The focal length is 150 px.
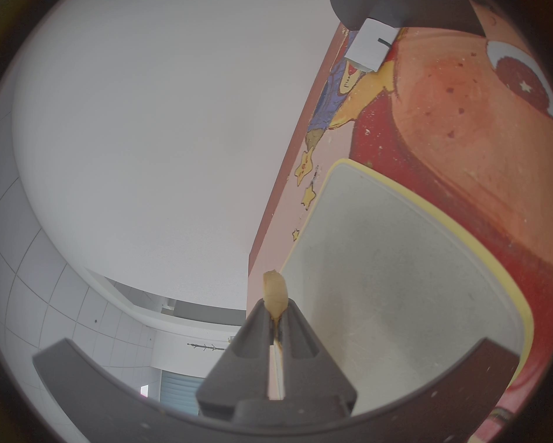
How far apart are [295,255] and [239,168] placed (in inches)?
11.96

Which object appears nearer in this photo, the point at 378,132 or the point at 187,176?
the point at 378,132

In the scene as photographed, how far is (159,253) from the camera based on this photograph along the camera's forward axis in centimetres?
60.5

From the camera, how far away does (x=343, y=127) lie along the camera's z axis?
0.141 meters

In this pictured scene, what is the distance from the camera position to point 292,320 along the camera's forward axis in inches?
2.65

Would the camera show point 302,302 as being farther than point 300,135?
No

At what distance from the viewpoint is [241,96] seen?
27.4cm

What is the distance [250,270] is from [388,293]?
528 millimetres

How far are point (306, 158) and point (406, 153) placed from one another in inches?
7.01

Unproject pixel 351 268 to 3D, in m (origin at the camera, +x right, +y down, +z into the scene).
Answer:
(0.053, 0.033, 0.096)

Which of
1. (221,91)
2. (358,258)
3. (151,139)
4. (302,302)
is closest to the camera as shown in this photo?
(358,258)

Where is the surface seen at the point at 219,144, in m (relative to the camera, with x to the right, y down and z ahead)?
(-0.146, -0.197, 0.347)

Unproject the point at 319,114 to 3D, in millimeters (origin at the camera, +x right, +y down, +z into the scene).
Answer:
(70, -176, 210)

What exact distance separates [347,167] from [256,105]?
0.973 ft

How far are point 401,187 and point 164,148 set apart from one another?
0.500 meters

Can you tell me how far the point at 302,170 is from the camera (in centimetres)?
23.8

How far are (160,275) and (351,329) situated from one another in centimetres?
101.3

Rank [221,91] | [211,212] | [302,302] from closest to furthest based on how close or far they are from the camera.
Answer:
[302,302] < [221,91] < [211,212]

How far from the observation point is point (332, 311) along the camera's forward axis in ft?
0.336

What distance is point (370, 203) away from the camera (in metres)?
0.092

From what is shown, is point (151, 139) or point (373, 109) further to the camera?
point (151, 139)

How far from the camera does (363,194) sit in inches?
3.90

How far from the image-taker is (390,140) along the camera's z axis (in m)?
0.081
